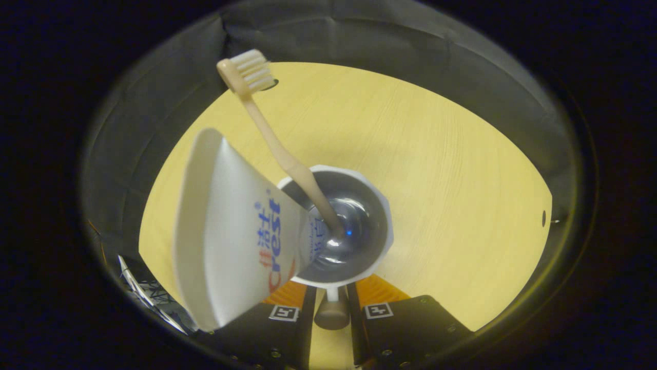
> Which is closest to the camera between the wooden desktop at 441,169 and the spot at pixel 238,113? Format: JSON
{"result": "wooden desktop at 441,169"}
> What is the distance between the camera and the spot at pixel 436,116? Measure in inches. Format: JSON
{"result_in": 9.3}
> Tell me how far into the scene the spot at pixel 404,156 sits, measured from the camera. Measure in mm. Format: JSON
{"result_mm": 216}
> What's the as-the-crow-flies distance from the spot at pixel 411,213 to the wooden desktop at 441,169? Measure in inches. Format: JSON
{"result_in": 3.7}
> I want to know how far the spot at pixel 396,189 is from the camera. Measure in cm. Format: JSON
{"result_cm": 20.4}
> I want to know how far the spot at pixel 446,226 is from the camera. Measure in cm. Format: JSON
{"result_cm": 18.4}
